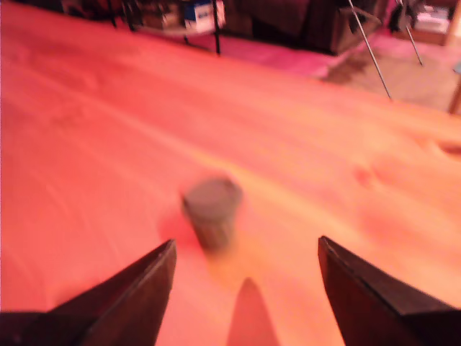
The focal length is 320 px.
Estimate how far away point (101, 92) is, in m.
0.369
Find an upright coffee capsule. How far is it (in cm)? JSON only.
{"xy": [212, 211], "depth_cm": 16.7}
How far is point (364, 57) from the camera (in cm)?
234.9
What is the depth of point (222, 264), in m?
0.187
